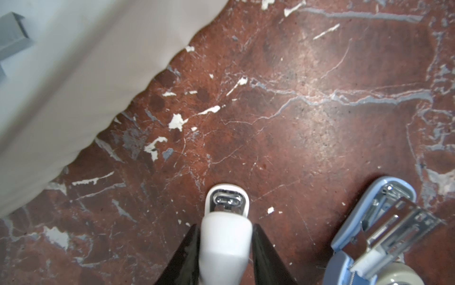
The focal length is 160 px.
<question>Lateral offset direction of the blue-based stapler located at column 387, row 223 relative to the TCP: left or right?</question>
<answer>right</answer>
